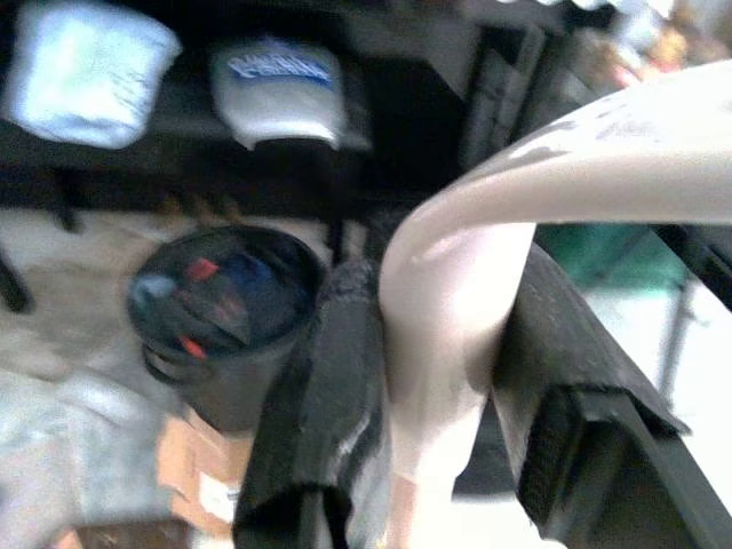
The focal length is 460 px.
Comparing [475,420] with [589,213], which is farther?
[475,420]

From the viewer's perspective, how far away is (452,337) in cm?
6.9

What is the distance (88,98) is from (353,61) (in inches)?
16.47

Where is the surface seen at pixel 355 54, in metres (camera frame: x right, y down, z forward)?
(-0.021, -0.377, 0.810)

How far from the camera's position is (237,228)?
748 mm

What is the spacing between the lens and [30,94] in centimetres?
56.9

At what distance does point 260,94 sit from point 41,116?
0.27 meters

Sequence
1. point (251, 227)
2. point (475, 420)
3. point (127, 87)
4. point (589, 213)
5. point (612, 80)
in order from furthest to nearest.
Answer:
point (612, 80), point (251, 227), point (127, 87), point (475, 420), point (589, 213)

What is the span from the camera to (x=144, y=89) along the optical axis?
61.5cm

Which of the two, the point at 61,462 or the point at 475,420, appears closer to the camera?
the point at 475,420

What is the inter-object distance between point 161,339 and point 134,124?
0.28m

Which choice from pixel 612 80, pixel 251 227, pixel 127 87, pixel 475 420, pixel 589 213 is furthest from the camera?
pixel 612 80

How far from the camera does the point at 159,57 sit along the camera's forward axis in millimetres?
663

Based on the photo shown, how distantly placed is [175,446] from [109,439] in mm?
208

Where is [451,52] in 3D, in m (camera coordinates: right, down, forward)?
(0.171, -0.436, 0.927)

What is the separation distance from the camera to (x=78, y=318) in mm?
904

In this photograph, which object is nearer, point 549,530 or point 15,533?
point 549,530

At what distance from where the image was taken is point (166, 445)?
627 millimetres

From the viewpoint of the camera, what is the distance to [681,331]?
690mm

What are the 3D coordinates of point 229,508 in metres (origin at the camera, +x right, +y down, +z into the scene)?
(-0.207, 0.362, 0.685)

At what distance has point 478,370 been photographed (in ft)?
0.25

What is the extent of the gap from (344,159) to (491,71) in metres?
0.50

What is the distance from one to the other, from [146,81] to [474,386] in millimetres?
684
